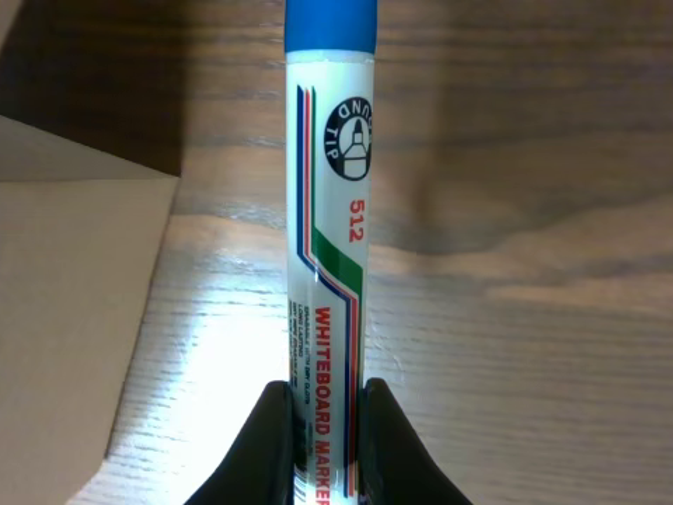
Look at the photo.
Q: Which lies at the greater depth: point (x=590, y=46) or point (x=375, y=413)? Answer in a sentence.
A: My answer is point (x=590, y=46).
Q: camera to point (x=447, y=385) distance pls
Measure in centimetres. Tell me briefly.
A: Maybe 17 cm.
Q: Is point (x=485, y=293) more than 7 cm from where the picture was taken? Reply YES or NO.
A: YES
